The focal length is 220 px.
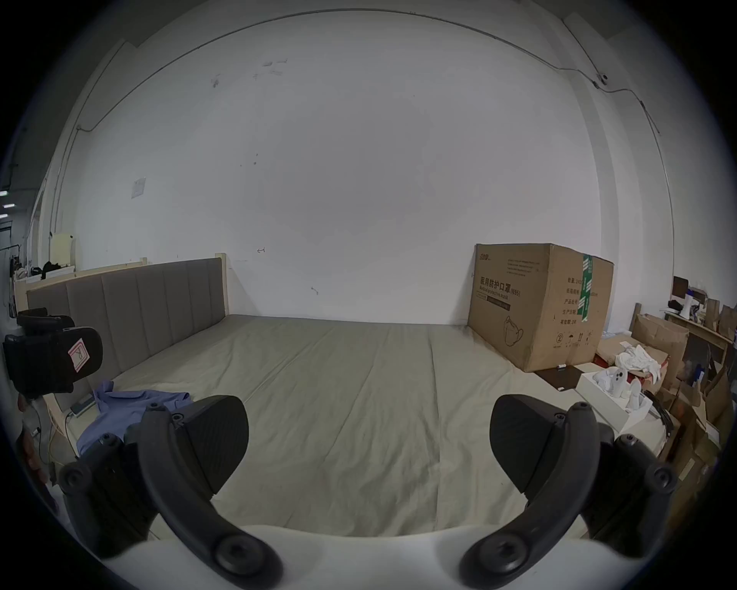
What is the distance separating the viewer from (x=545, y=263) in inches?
24.18

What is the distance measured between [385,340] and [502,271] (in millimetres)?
649

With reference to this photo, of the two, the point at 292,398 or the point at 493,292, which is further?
the point at 493,292

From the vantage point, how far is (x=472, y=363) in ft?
2.480

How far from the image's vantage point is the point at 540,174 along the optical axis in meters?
1.042

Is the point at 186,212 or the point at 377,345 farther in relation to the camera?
the point at 186,212

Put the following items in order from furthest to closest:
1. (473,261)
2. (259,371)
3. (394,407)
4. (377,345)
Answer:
(473,261), (377,345), (259,371), (394,407)

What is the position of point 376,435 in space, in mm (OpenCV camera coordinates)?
(19, 312, 425)

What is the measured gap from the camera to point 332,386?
60.3 cm

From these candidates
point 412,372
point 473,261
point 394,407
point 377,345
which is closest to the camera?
point 394,407

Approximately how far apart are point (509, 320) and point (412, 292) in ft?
1.815

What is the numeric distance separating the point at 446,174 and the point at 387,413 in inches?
47.87

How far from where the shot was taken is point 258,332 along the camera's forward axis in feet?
3.153

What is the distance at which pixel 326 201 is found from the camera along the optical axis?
3.663 feet

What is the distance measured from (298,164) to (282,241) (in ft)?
1.521

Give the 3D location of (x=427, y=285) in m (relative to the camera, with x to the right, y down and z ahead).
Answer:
(0.340, -0.059, 1.216)

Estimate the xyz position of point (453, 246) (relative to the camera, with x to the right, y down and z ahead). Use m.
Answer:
(0.491, -0.282, 1.172)

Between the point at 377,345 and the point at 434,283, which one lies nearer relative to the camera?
the point at 377,345

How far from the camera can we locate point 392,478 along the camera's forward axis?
12.16 inches

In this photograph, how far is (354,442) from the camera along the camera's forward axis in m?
0.399

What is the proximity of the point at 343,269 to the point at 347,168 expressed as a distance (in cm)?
57.8

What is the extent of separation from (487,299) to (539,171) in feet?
3.427

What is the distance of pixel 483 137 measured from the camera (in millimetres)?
1012
